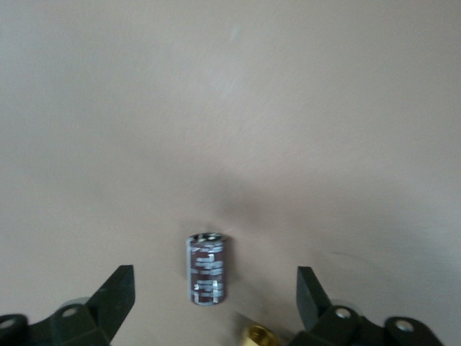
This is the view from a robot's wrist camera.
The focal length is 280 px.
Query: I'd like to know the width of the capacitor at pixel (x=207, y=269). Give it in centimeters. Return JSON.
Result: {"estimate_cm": 2.7}
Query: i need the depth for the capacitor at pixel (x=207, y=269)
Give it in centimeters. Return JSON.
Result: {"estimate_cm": 20.0}
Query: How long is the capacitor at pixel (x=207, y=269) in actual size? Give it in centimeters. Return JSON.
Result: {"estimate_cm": 5.1}
